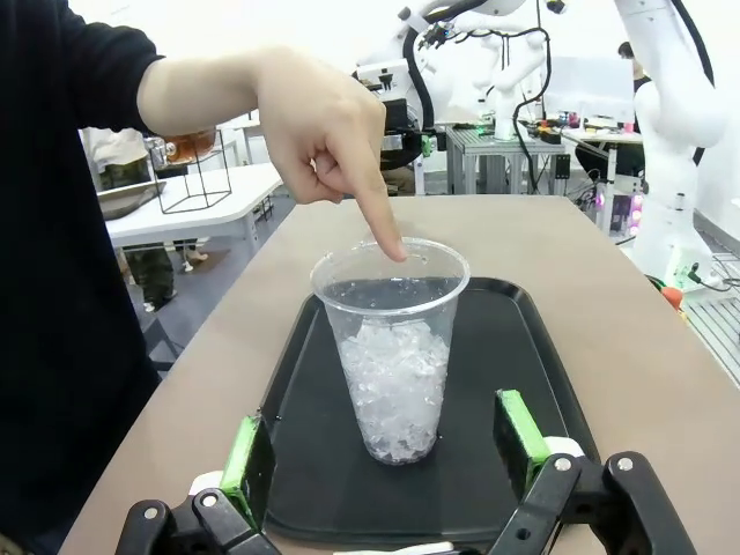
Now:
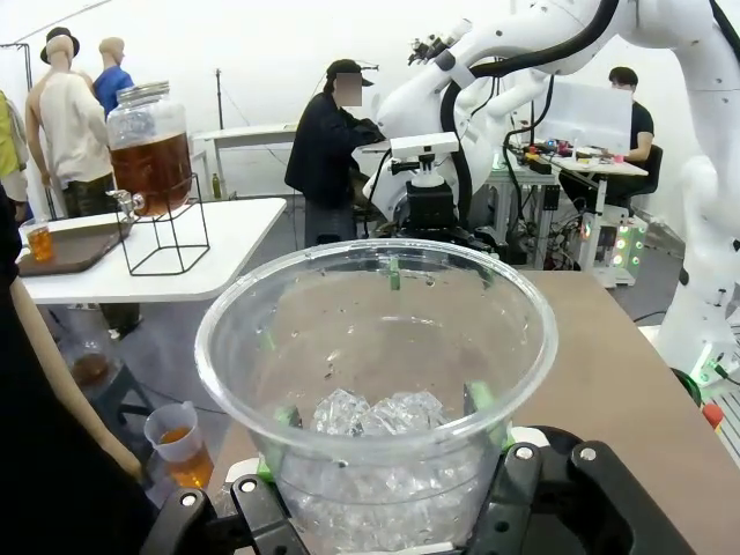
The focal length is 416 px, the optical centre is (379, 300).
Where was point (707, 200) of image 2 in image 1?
[654, 115]
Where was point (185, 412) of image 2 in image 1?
hidden
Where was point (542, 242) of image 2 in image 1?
hidden
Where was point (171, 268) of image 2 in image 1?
[198, 206]
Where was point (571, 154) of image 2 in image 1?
[579, 124]
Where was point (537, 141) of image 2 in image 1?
[550, 117]
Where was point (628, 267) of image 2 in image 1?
hidden
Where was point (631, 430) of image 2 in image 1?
[575, 289]
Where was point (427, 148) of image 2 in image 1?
[384, 70]
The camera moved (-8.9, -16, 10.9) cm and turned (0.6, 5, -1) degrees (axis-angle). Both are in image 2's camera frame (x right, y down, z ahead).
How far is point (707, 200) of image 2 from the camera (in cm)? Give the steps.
Same point in image 1: (654, 115)
Lens distortion: too large to triangulate
Depth by eye ≈ 52.2 cm
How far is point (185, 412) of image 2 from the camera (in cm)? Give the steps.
Same point in image 1: hidden, so can't triangulate
Depth by eye ≈ 125.3 cm
